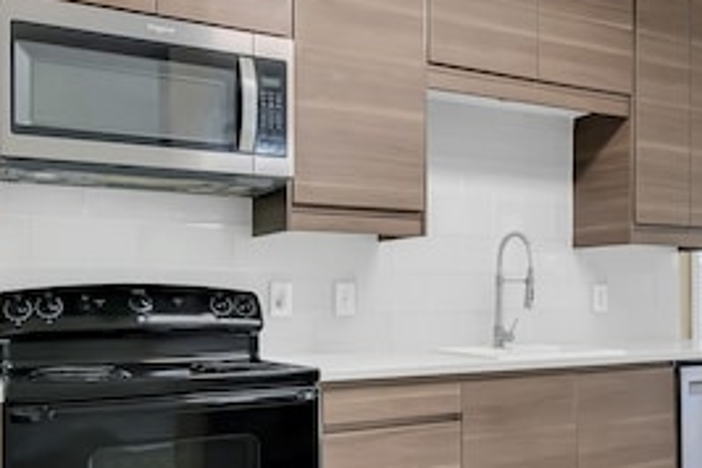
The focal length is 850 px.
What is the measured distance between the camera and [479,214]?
3475 mm

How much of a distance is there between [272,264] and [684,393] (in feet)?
5.38

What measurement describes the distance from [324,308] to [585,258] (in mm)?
1255

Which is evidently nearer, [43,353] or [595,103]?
[43,353]

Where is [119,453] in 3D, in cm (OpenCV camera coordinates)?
(-58, 57, 226)

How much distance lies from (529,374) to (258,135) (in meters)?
1.19

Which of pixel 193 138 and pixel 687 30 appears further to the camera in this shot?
pixel 687 30

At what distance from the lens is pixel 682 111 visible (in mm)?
3493

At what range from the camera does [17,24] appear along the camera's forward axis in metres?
2.43

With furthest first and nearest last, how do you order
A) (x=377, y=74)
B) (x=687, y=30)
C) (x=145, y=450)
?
(x=687, y=30) > (x=377, y=74) > (x=145, y=450)

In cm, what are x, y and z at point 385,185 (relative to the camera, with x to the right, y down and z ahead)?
(13, -16, 291)

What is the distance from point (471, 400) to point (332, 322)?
643 millimetres

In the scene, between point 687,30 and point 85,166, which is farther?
point 687,30

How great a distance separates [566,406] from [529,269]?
70cm

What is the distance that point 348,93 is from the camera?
113 inches

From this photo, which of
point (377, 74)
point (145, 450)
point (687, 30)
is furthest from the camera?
point (687, 30)

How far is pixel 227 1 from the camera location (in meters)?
2.72

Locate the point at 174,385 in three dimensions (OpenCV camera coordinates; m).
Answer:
(-0.45, 0.41, 2.32)

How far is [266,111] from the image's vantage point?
8.85 ft

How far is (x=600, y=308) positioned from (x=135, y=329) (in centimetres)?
201

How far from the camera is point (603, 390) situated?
2.99 meters

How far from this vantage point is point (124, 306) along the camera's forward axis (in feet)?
9.02

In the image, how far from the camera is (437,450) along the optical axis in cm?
269
